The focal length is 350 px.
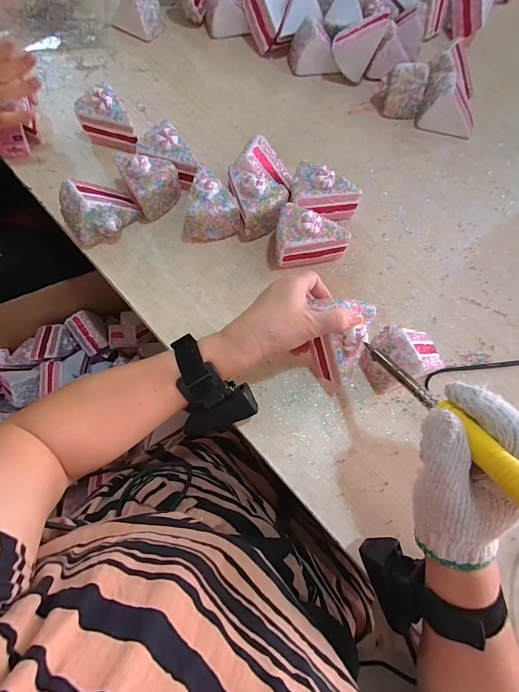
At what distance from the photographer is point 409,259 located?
460mm

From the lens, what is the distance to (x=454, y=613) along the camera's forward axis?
0.834 ft

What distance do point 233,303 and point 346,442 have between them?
0.687ft

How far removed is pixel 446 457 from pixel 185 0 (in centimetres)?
78.0

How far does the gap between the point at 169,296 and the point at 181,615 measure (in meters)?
0.328

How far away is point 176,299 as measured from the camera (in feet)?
1.412

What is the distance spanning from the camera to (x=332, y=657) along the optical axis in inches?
9.66

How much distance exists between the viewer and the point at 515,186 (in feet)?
1.675

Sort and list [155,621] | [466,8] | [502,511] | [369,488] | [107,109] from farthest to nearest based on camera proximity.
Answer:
[466,8] → [107,109] → [369,488] → [502,511] → [155,621]

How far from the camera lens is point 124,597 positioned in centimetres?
18.1

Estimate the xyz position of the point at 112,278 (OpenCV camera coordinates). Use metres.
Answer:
(-0.183, -0.084, 0.429)

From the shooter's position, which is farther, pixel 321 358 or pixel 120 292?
pixel 120 292

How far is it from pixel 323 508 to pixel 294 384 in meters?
0.132

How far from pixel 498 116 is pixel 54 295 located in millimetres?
832

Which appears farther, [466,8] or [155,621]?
[466,8]

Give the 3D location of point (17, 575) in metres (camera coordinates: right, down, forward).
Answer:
(-0.119, 0.112, 0.169)

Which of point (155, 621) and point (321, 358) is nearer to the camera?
point (155, 621)

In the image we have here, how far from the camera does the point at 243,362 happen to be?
1.013 feet

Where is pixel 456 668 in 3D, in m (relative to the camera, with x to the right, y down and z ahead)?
(0.149, 0.244, 0.261)

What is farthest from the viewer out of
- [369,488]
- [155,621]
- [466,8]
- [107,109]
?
[466,8]

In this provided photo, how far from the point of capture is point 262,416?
0.382 m

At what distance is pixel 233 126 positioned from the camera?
21.19 inches

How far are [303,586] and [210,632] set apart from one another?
225 mm
